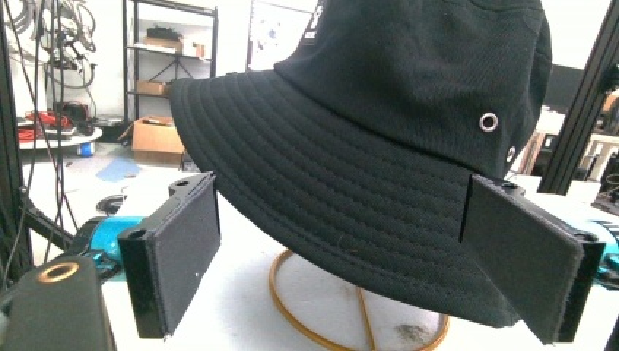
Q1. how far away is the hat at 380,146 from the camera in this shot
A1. About 15.5cm.

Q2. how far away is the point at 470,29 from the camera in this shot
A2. About 16.1cm.

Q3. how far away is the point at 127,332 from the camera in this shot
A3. About 20.7cm.

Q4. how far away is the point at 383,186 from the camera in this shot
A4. About 14.5cm.

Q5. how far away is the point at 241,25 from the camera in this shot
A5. About 296.6cm.

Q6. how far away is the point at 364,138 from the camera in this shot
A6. About 15.7cm.

